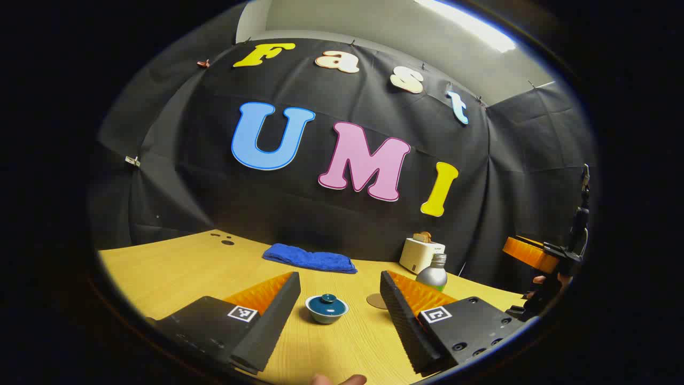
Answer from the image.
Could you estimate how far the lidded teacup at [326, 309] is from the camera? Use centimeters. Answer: 23.1
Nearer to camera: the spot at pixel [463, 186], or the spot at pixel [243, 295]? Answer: spot at pixel [243, 295]
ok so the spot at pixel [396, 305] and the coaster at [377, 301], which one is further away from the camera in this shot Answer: coaster at [377, 301]
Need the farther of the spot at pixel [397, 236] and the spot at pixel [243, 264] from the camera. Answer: spot at pixel [397, 236]
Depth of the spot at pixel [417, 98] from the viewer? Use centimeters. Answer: 78.4
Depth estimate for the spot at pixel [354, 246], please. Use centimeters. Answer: 78.2
